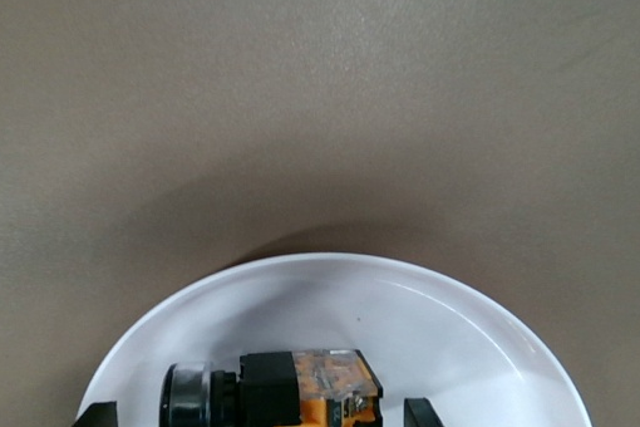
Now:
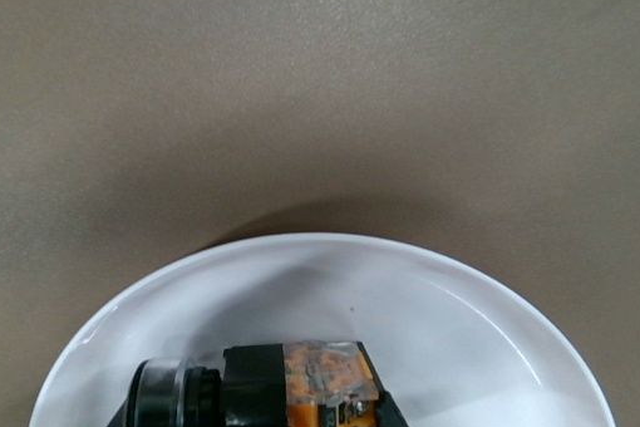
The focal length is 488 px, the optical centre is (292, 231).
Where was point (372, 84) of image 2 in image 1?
[375, 125]
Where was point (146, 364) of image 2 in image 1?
[175, 367]
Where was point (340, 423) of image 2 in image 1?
[345, 417]
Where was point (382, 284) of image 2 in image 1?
[384, 297]
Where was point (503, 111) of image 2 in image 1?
[489, 147]
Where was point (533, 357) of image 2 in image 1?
[518, 362]
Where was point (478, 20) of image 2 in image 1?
[466, 71]
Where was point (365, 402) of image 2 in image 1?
[366, 398]
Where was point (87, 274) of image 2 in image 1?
[126, 287]
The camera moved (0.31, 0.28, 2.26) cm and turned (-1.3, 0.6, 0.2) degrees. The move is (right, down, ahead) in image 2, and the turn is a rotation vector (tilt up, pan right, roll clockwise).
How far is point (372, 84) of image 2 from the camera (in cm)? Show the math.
Same point in image 1: (375, 125)
Lens distortion: small
Without the rotation = (375, 125) rotated by (1.3, -0.6, -0.2) degrees = (370, 113)
Disparity in y = 113 - 84 = 29 px
Pixels from centre = 113 - 231 = -118 px
Depth = (focal length * move down - pixels from centre * move ahead) / disparity = (488 * 0.28 - (-118) * 2.26) / 29 = (136.64 - (-266.68)) / 29 = 403.32 / 29 = 13.9 cm
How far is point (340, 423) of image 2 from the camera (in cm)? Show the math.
Same point in image 1: (345, 417)
Lens distortion: small
Without the rotation = (345, 417) rotated by (1.3, -0.6, -0.2) degrees = (340, 404)
Disparity in y = 404 - 423 = -19 px
Pixels from centre = 404 - 231 = 173 px
Depth = (focal length * move down - pixels from centre * move ahead) / disparity = (488 * 0.28 - 173 * 2.26) / (-19) = (136.64 - 390.98) / (-19) = -254.34 / (-19) = 13.4 cm
